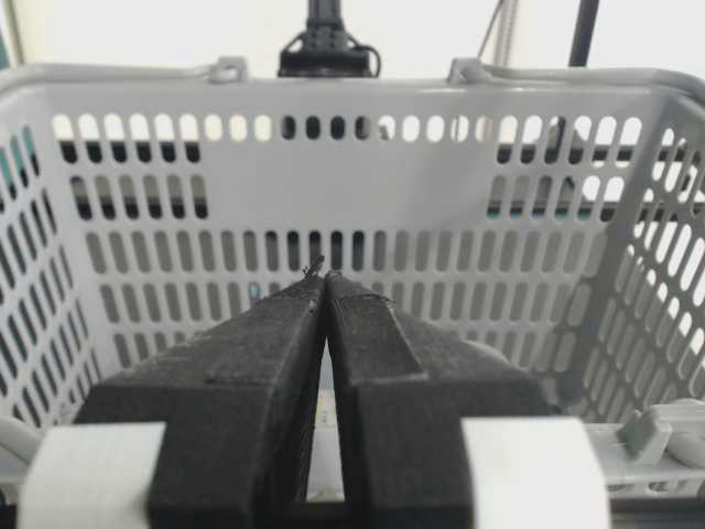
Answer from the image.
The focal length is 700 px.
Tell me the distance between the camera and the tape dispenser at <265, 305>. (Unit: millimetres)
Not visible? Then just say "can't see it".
can't see it

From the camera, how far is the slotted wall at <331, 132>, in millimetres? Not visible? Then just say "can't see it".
I'd estimate 472 millimeters.

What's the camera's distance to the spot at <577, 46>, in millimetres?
Roughly 1120 millimeters from the viewpoint.

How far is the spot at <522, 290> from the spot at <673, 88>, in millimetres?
I get 180 millimeters.

